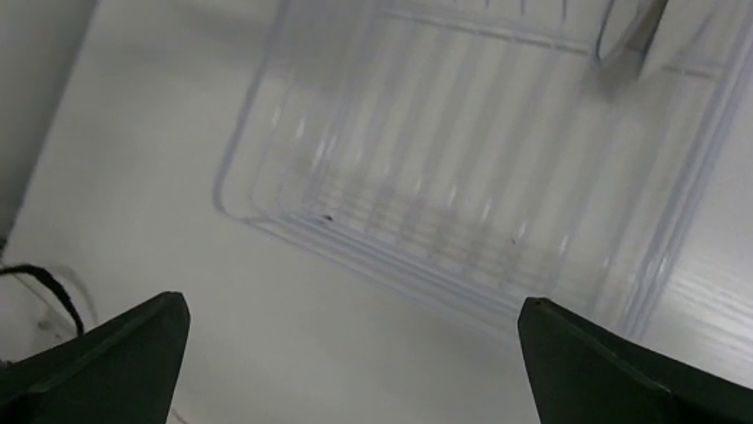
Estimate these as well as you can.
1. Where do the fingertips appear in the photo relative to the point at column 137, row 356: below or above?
above
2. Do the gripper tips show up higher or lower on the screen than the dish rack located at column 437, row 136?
lower
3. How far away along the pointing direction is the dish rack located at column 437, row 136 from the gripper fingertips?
285 mm
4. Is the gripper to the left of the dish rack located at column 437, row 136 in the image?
yes
